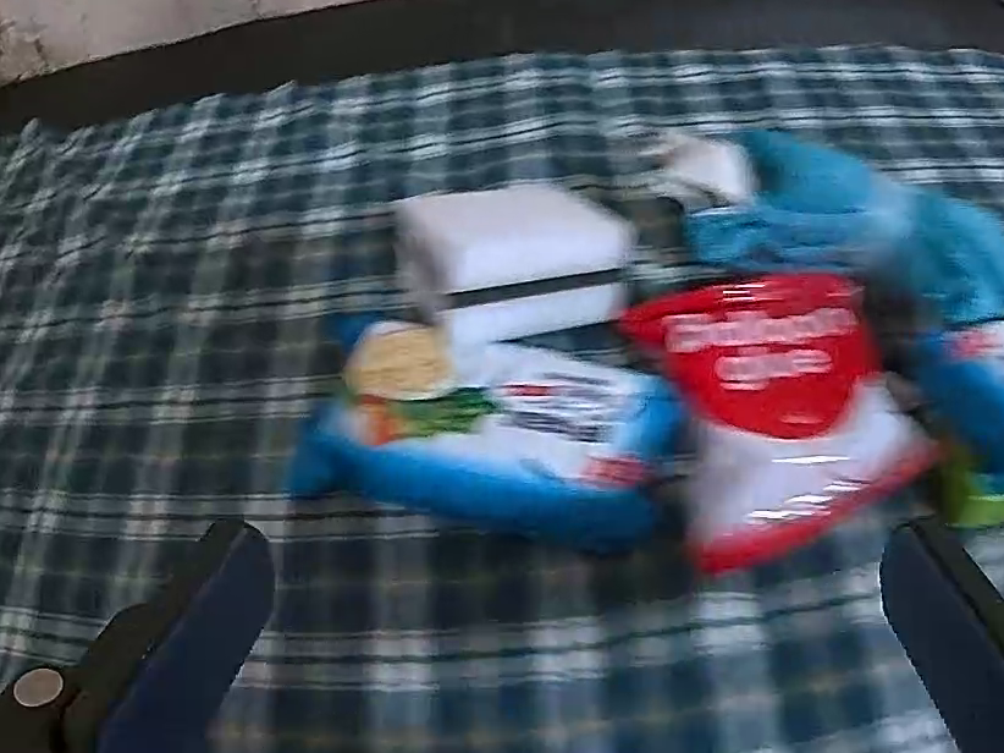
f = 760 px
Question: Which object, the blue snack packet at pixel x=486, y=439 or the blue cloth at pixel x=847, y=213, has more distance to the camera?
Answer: The blue cloth lies farther out.

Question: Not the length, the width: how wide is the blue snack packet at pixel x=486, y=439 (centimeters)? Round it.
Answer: It measures about 5cm.

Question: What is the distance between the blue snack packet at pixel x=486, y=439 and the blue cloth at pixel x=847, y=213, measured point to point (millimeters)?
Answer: I'd say 116mm.

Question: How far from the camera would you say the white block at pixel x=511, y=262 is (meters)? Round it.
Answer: That's 0.19m.

